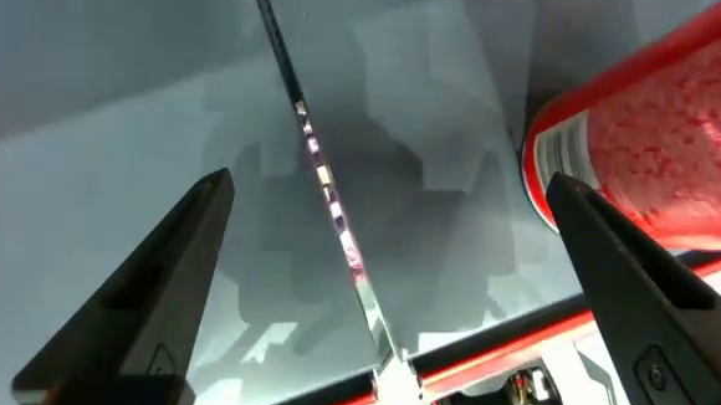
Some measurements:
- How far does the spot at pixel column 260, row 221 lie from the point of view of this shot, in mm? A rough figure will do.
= 165
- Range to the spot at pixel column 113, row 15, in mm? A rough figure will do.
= 171
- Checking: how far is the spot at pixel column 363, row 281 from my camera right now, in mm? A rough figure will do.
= 164
